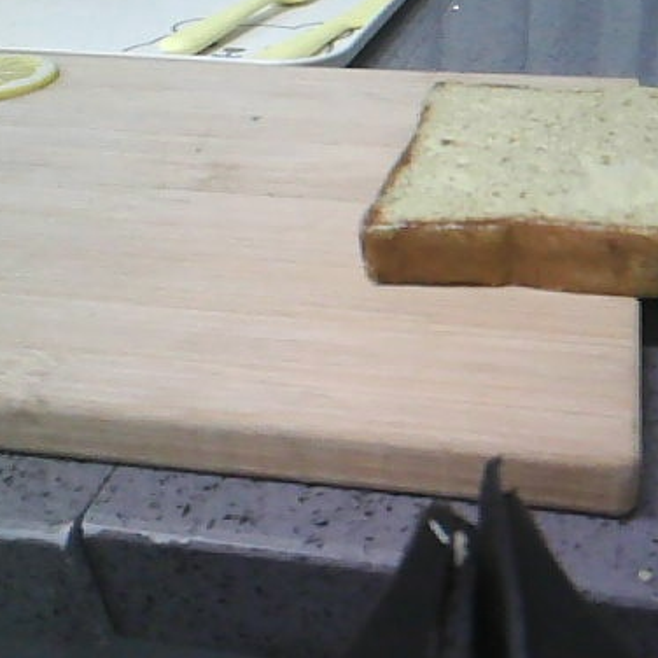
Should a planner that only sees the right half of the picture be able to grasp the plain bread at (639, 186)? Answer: yes
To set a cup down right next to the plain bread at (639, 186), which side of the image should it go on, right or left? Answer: right
